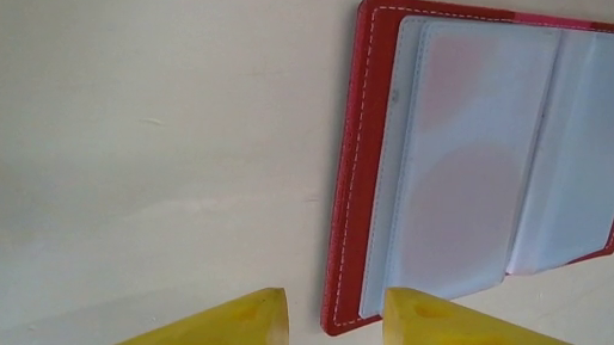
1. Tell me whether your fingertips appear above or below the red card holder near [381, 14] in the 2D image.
below
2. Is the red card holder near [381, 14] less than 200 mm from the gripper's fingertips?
yep
